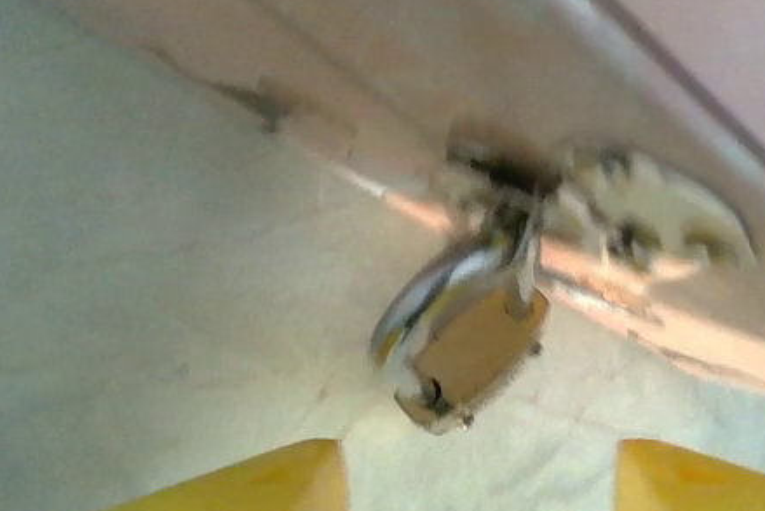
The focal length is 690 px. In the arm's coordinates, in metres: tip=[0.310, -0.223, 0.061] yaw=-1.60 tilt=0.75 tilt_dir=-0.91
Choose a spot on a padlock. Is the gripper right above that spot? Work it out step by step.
Padlock: pixel (471, 353)
Spot straight below the gripper: (347, 408)
Error right in the image ≈ 0.011 m
Error up in the image ≈ 0.013 m
Image right, in the arm's axes = (cos(yaw), sin(yaw)) = (cos(-1.60), sin(-1.60)) = (-0.029, -1.000)
Image up, in the arm's axes = (-sin(yaw), cos(yaw)) = (1.000, -0.029)
Move = error right × image right + error up × image up = 0.011 × (-0.029, -1.000) + 0.013 × (1.000, -0.029) = (0.013, -0.011) m
Target = tip + move = (0.310, -0.223) + (0.013, -0.011) = (0.323, -0.234) m
Length of the move = √(0.013² + (-0.011)²) = 0.017 m
Lined up (within 0.02 m)? 0.017 < 0.02, so yes
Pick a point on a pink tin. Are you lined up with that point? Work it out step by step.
Pink tin: pixel (764, 7)
Spot straight below the gripper: (347, 408)
Error right in the image ≈ -0.006 m (as if seen from straight overhead; perspective puts the point's pixel right of the landing spot)
Error up in the image ≈ 0.051 m
Image right, in the arm's axes = (cos(yaw), sin(yaw)) = (cos(-1.60), sin(-1.60)) = (-0.029, -1.000)
Image up, in the arm's axes = (-sin(yaw), cos(yaw)) = (1.000, -0.029)
Move = error right × image right + error up × image up = -0.006 × (-0.029, -1.000) + 0.051 × (1.000, -0.029) = (0.051, 0.005) m
Target = tip + move = (0.310, -0.223) + (0.051, 0.005) = (0.361, -0.218) m
Length of the move = √(0.051² + 0.005²) = 0.051 m
Lined up (within 0.02 m)? 0.051 ≥ 0.02, so no
